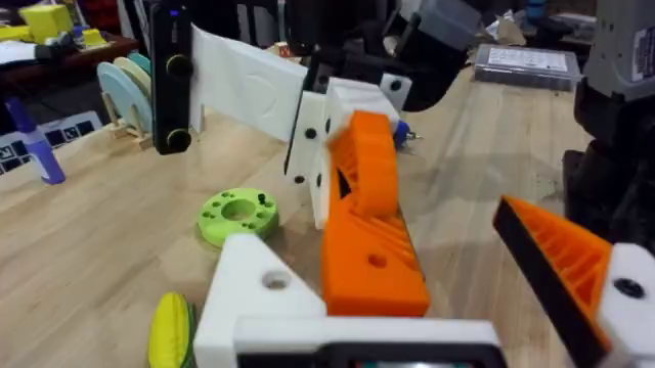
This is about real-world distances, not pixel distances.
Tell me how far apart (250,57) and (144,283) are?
0.243 meters

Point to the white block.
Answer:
(257,291)

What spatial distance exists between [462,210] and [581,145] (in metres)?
0.271

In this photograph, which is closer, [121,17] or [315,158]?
[315,158]

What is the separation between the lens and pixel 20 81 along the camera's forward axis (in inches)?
48.85

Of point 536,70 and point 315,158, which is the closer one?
point 315,158

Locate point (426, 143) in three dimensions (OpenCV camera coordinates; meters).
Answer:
(0.157, -0.068, 0.577)

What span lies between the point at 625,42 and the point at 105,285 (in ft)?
1.699

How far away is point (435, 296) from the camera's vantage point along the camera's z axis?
34.7 cm

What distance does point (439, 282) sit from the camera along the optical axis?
0.360 meters

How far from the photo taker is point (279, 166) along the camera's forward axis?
529 millimetres

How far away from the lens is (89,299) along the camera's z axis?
1.143 ft

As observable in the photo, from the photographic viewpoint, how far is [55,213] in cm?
45.1

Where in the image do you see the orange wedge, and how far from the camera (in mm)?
(367, 219), 169 mm

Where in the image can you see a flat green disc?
(237,216)

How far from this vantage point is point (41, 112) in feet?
4.357

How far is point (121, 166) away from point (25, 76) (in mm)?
997

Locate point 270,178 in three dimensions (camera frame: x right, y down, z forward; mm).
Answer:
(-73, -13, 503)

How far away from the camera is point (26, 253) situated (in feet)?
1.303

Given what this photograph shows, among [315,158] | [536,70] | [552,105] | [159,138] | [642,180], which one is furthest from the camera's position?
[536,70]
